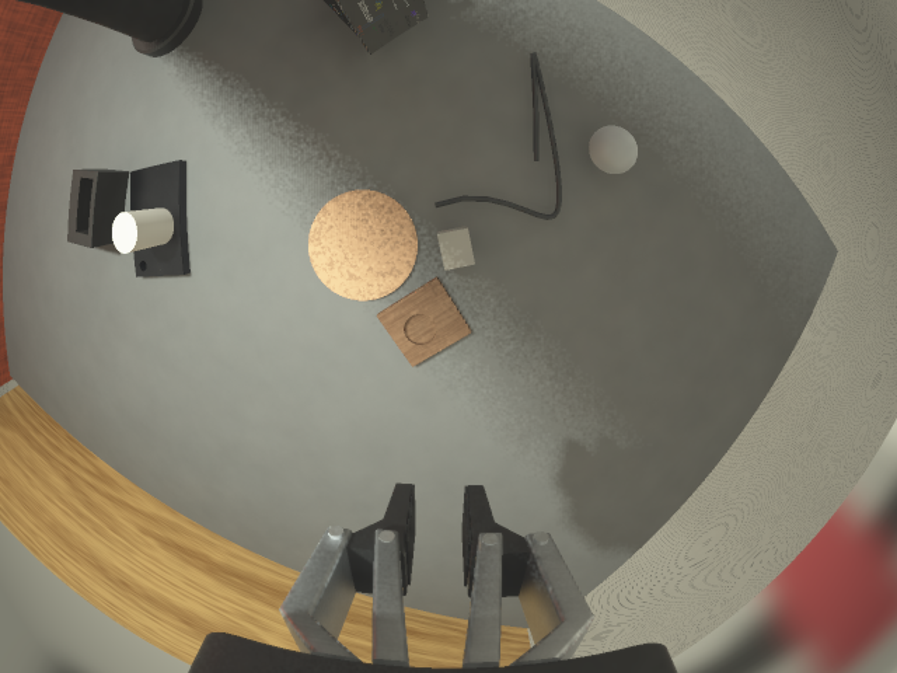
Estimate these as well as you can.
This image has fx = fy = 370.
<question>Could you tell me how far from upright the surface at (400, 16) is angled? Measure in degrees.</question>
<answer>11</answer>
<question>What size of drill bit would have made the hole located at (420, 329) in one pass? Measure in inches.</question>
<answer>1.2</answer>
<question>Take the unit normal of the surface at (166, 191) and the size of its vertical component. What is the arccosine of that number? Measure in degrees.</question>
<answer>0</answer>
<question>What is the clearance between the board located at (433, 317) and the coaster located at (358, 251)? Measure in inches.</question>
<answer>0.4</answer>
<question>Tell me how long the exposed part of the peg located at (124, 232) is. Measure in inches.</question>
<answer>2.2</answer>
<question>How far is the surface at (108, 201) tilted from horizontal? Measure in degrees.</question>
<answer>90</answer>
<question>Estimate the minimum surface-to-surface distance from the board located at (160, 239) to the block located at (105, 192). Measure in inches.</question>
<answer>0.5</answer>
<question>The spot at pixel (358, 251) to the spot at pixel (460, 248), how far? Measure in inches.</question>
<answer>3.6</answer>
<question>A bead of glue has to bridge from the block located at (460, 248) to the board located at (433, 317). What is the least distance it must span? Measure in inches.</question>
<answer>0.5</answer>
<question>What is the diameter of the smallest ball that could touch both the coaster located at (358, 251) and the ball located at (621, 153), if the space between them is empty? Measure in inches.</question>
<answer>6.4</answer>
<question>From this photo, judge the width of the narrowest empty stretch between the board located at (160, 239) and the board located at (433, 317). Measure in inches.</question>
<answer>8.1</answer>
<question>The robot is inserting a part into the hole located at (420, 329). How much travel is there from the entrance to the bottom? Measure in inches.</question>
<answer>0.2</answer>
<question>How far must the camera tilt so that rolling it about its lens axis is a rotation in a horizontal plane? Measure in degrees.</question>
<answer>20</answer>
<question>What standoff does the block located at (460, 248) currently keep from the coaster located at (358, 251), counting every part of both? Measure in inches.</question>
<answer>0.7</answer>
